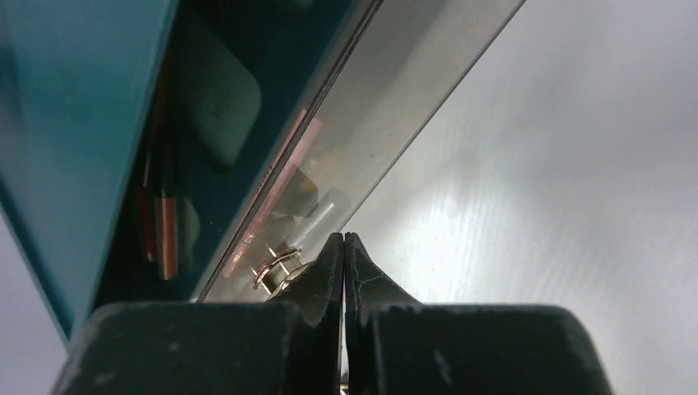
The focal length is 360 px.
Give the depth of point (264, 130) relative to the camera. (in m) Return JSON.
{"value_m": 0.196}

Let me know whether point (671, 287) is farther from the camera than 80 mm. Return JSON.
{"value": true}

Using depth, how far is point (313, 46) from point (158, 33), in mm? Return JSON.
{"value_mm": 77}

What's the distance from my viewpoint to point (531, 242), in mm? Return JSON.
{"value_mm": 215}

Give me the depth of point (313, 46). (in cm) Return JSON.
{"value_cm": 17.0}

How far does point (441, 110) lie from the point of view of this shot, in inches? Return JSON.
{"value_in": 9.1}

